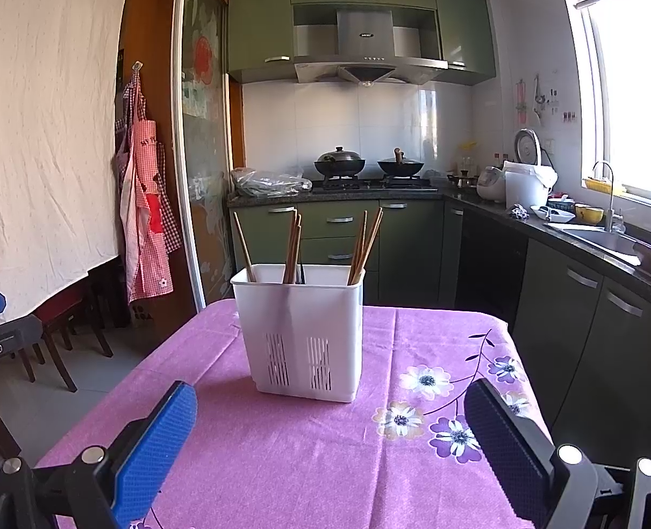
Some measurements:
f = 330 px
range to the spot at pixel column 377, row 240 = 1.95 m
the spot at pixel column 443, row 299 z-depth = 1.97 m
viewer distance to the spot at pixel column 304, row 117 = 2.21 m
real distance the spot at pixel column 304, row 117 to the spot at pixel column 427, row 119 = 0.91 m
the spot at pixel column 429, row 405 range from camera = 0.36 m
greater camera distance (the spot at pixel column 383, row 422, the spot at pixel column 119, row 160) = the spot at pixel column 119, row 160
